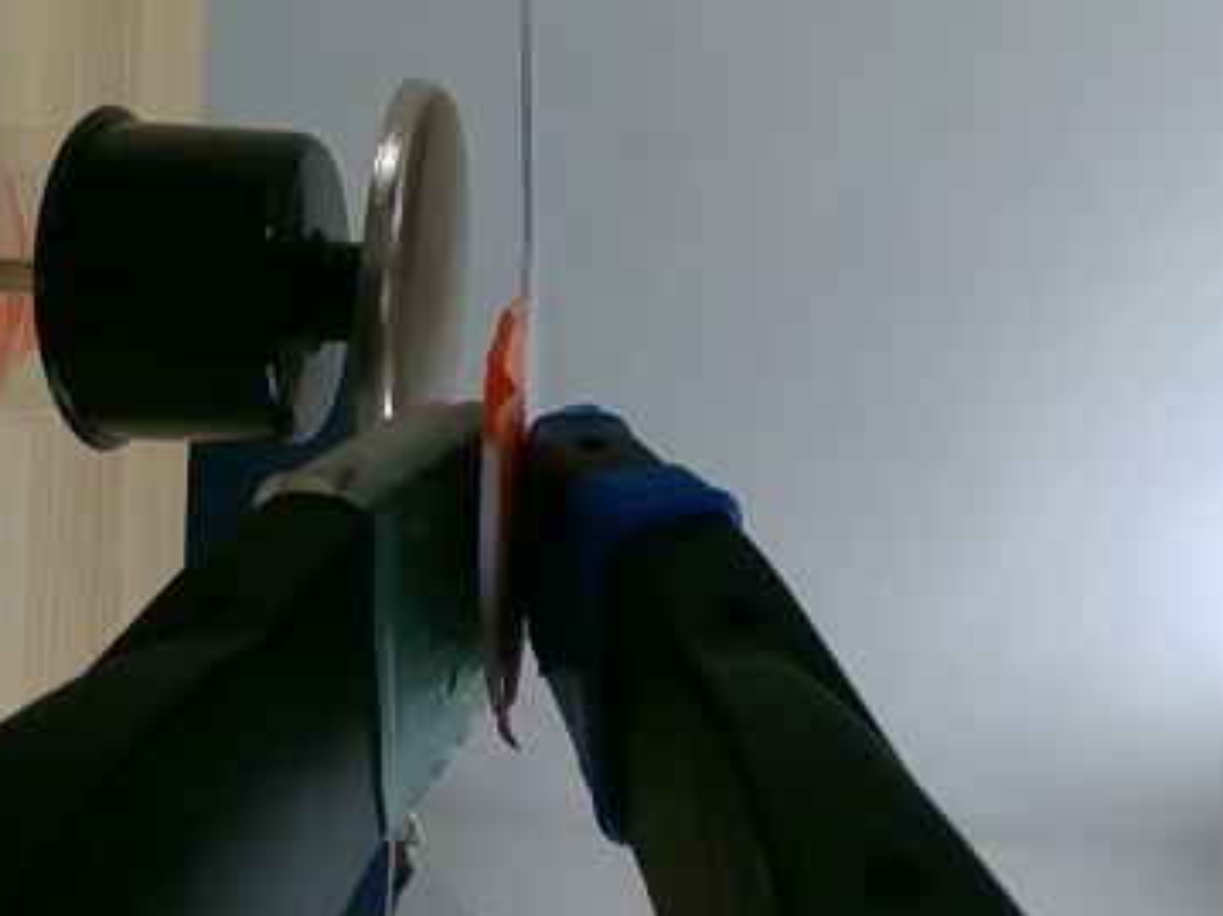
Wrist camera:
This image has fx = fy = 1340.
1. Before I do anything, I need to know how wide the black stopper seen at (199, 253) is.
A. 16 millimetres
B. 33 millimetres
B.
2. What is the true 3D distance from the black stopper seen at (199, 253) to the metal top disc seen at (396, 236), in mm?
21 millimetres
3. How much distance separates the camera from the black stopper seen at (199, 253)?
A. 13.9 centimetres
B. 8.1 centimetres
A.
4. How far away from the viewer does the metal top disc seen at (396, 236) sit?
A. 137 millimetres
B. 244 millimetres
A.
